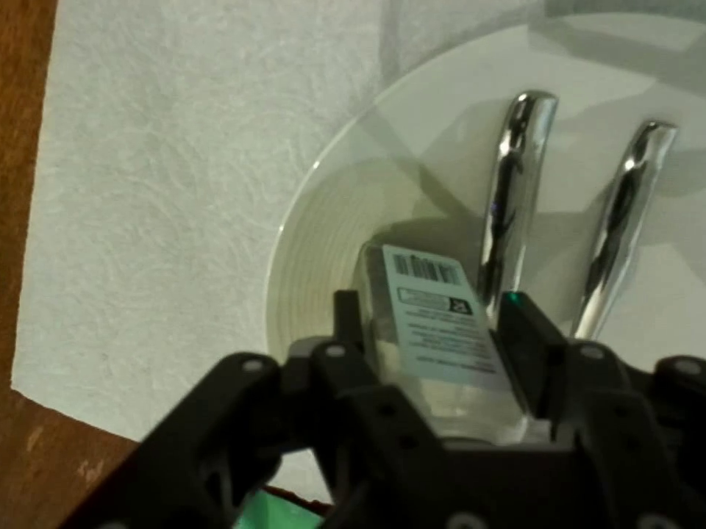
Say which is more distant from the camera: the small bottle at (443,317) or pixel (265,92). Pixel (265,92).
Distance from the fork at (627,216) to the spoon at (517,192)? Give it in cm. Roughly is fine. My estimate is 4 centimeters.
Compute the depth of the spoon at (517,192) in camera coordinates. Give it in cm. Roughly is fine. It's about 20 centimeters away.
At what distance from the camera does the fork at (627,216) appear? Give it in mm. Approximately 204 millimeters.
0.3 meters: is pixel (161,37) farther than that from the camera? No
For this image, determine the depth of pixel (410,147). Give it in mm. 192 millimeters or so.
